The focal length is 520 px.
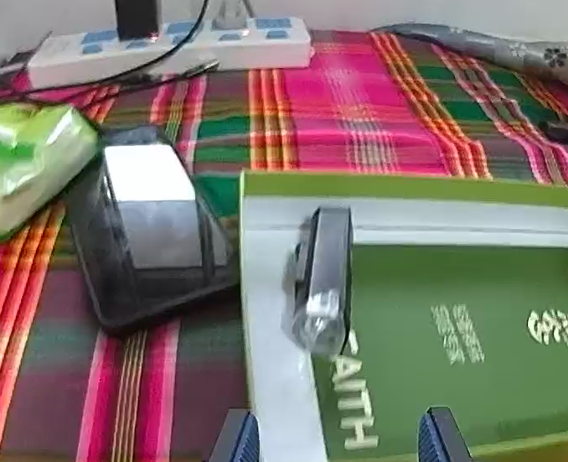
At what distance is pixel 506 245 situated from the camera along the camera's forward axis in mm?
266

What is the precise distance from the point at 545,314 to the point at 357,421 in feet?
0.384

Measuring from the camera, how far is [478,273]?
247 mm

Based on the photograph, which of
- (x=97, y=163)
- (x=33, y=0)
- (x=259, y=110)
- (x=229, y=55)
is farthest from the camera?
(x=33, y=0)

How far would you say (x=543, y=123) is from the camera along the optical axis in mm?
394

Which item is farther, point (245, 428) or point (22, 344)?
point (22, 344)

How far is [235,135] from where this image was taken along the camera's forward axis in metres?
0.341

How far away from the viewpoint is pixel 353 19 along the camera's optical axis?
21.25 inches

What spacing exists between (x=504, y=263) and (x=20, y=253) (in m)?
0.263

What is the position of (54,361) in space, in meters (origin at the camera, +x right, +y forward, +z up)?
(-0.104, 0.210, -0.055)

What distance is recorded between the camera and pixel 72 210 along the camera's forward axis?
0.894 feet

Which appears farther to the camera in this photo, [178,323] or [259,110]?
[259,110]

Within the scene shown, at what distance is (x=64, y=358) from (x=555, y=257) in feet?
0.852

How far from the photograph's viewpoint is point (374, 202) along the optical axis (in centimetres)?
25.7

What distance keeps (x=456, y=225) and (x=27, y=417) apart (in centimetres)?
23.1

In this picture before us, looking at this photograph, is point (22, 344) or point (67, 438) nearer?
point (67, 438)

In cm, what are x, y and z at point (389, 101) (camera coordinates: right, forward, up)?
(8.3, 40.5, 10.6)

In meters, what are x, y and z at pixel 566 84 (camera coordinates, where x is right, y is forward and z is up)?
(0.284, 0.460, 0.159)

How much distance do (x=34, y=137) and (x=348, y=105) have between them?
0.763ft

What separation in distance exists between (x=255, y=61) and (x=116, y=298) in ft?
0.910

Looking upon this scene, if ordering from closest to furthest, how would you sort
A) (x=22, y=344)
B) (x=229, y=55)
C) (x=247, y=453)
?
1. (x=247, y=453)
2. (x=22, y=344)
3. (x=229, y=55)

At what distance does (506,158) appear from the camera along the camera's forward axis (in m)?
0.337

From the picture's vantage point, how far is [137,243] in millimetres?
255
